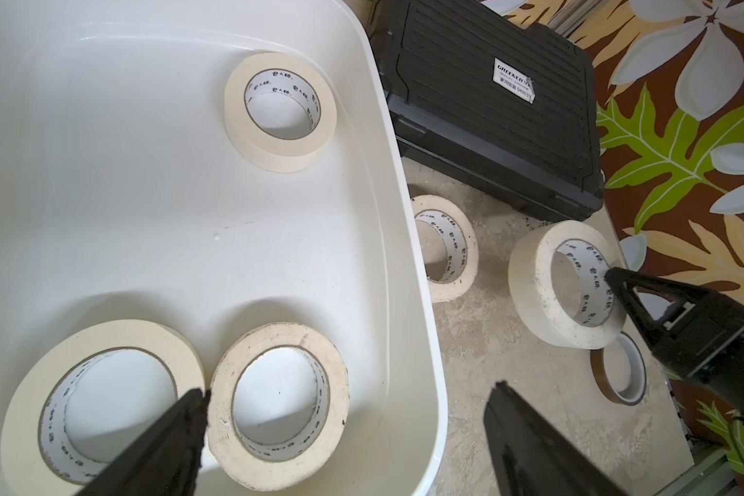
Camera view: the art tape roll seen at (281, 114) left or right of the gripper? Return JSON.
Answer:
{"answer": "left"}
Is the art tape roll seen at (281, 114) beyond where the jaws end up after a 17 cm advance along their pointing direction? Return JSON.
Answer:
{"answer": true}
